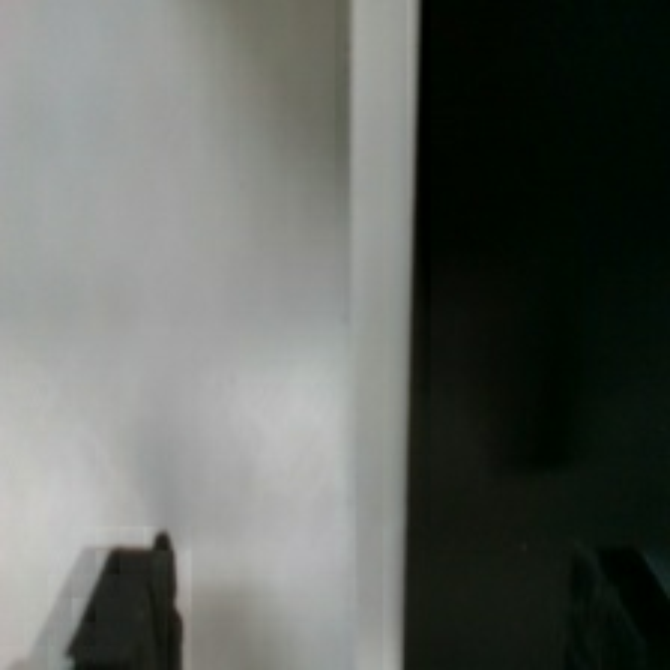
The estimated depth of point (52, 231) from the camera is 8.0 cm.
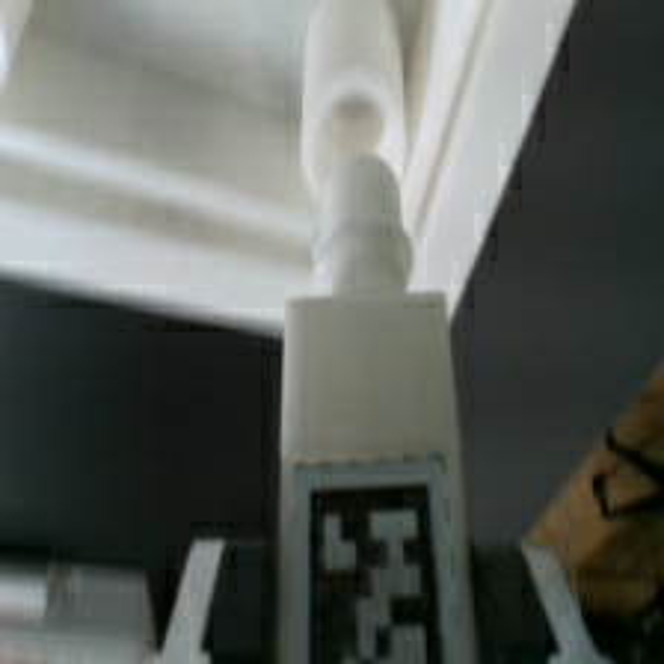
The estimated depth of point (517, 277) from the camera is 22.1 cm.
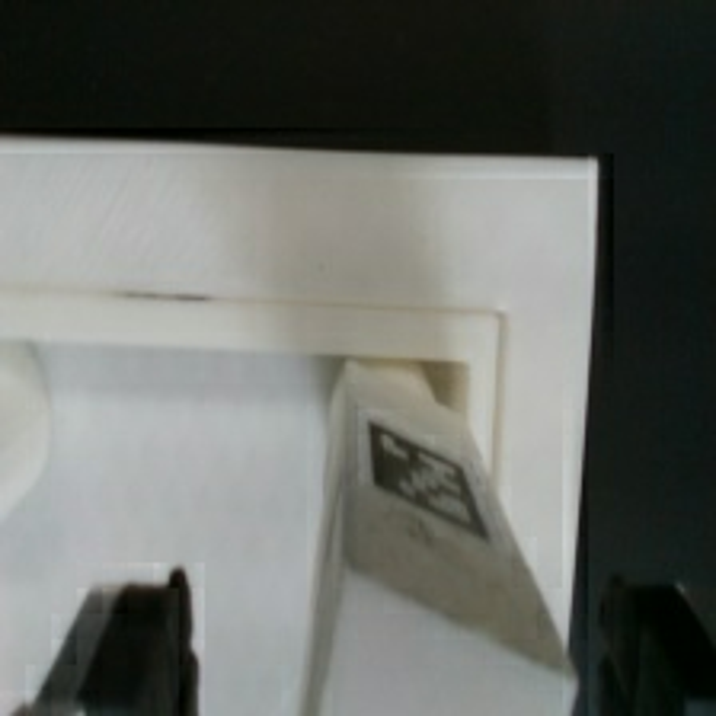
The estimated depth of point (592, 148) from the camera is 14.8 cm.
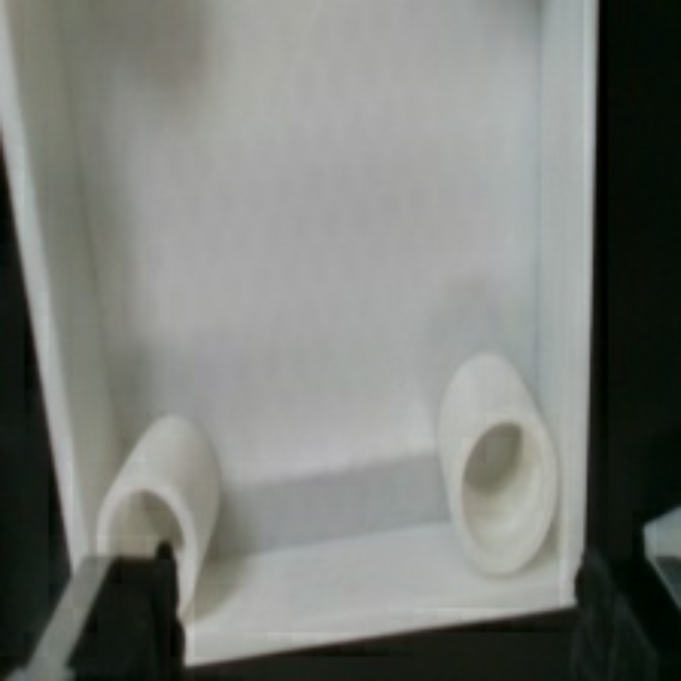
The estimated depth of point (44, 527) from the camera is 18.8 cm.
